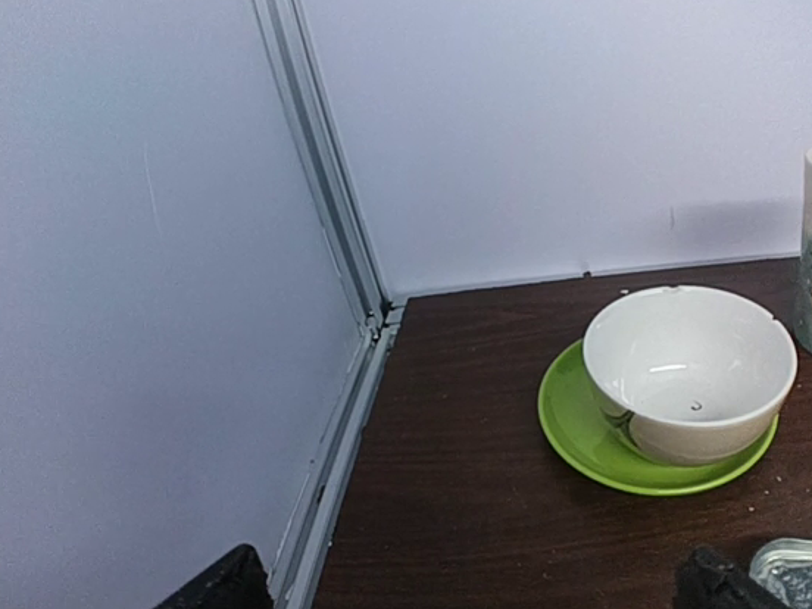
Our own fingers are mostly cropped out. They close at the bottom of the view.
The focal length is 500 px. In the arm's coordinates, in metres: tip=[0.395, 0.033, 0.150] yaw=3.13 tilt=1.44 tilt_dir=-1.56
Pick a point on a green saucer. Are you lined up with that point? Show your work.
Green saucer: at (602, 450)
Going straight down, the gripper lands: below the picture
Error right in the picture ≈ 0.053 m
Error up in the picture ≈ 0.141 m
Picture right, in the arm's axes = (cos(yaw), sin(yaw)) = (cos(3.13), sin(3.13)) = (-1.000, 0.012)
Picture up, in the arm's axes = (-sin(yaw), cos(yaw)) = (-0.012, -1.000)
Move = error right · picture right + error up · picture up = 0.053 · (-1.000, 0.012) + 0.141 · (-0.012, -1.000) = (-0.055, -0.140) m
New position = tip + move = (0.395, 0.033) + (-0.055, -0.140) = (0.340, -0.107) m
Distance to move = √((-0.055)² + (-0.140)²) = 0.150 m
Lined up (within 0.02 m)? 0.150 ≥ 0.02, so no
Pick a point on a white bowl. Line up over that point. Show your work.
White bowl: at (690, 369)
Going straight down, the gripper lands: below the picture
Error right in the picture ≈ 0.121 m
Error up in the picture ≈ 0.182 m
Picture right, in the arm's axes = (cos(yaw), sin(yaw)) = (cos(3.13), sin(3.13)) = (-1.000, 0.012)
Picture up, in the arm's axes = (-sin(yaw), cos(yaw)) = (-0.012, -1.000)
Move = error right · picture right + error up · picture up = 0.121 · (-1.000, 0.012) + 0.182 · (-0.012, -1.000) = (-0.123, -0.181) m
New position = tip + move = (0.395, 0.033) + (-0.123, -0.181) = (0.272, -0.148) m
Distance to move = √((-0.123)² + (-0.181)²) = 0.219 m
Lined up already (within 0.02 m)? 0.219 ≥ 0.02, so no
